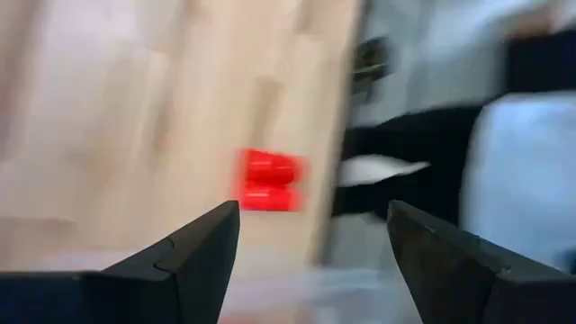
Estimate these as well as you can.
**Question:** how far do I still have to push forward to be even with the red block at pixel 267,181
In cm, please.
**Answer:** 17.5 cm

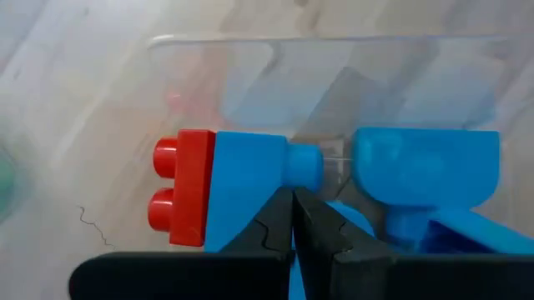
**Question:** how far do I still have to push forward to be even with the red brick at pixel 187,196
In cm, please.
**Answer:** 2.4 cm

